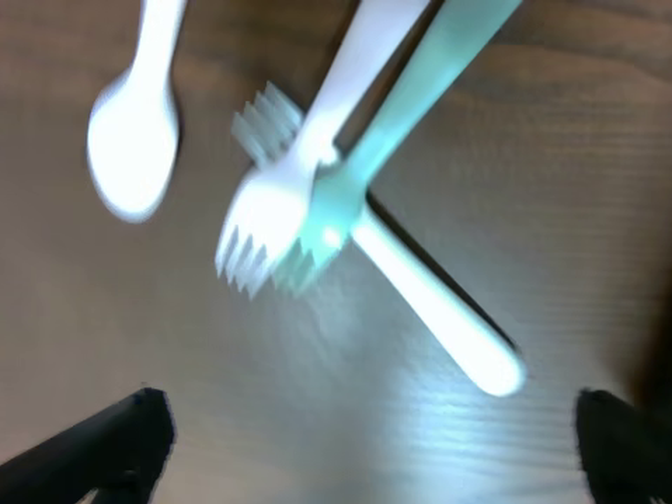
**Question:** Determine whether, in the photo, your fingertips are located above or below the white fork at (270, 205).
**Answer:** below

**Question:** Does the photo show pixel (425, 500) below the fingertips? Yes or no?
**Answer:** yes

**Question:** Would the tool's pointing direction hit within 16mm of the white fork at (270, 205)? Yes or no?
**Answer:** no

